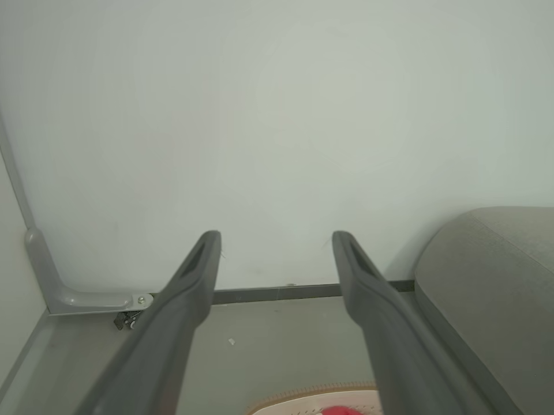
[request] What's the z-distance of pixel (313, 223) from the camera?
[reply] 65.7 centimetres
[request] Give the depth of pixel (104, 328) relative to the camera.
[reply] 62.8 centimetres
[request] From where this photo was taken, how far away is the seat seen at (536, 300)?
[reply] 46.3 centimetres
